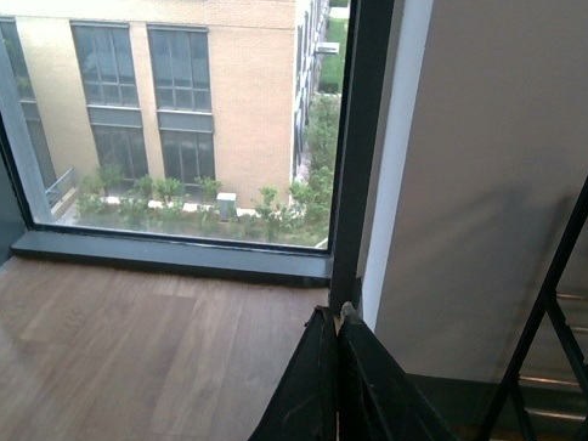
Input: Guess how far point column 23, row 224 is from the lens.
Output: 117.4 cm from the camera.
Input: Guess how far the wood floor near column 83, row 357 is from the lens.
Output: 90.7 cm from the camera.
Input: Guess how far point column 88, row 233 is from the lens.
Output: 120.9 cm from the camera.
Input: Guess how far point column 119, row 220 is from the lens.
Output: 118.7 cm from the camera.
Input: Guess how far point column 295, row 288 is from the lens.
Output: 109.1 cm from the camera.
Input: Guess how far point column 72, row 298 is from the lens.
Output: 104.9 cm from the camera.
